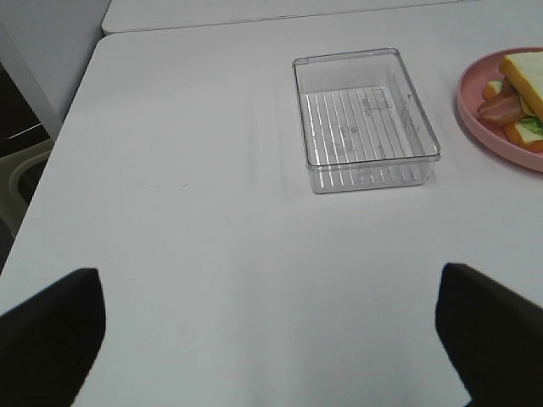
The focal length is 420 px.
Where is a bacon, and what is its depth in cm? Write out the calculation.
Pixel: (502, 109)
Edges: (491, 122), (518, 93)
Apparent size = sqrt((518 - 491)**2 + (122 - 93)**2) = 40 px
Physical size ~ 4.5 cm
Distance = focal length * physical size / apparent size = 420 * 4.5 / 40 = 47.2 cm
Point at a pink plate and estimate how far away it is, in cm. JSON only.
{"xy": [481, 71], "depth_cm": 54.1}
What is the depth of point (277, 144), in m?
0.51
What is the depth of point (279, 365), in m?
0.34
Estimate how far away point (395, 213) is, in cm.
43.0
